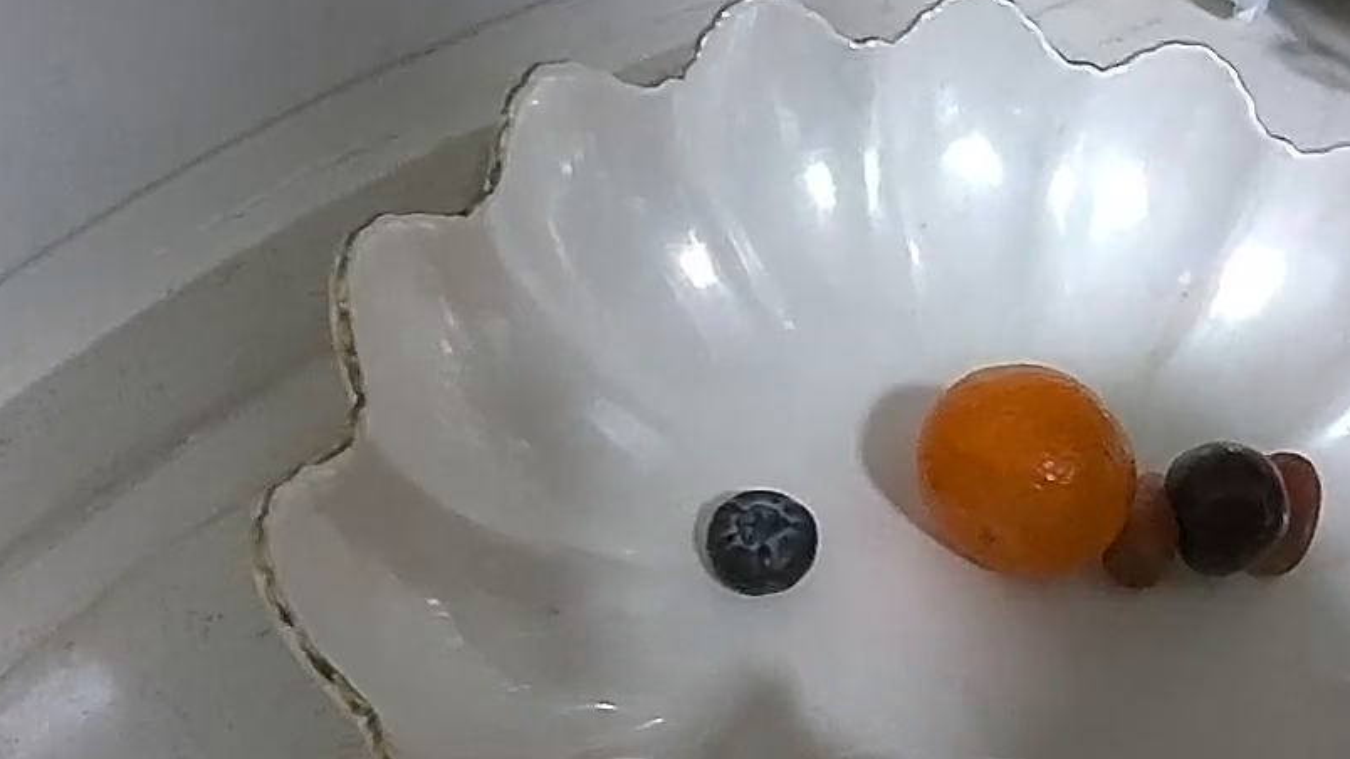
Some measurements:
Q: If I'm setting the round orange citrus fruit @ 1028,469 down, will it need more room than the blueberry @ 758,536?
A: Yes
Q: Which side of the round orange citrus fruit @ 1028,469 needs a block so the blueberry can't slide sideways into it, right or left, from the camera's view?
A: Left
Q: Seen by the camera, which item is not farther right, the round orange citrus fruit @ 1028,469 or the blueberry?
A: The blueberry
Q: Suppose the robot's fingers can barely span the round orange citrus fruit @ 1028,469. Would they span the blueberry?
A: Yes
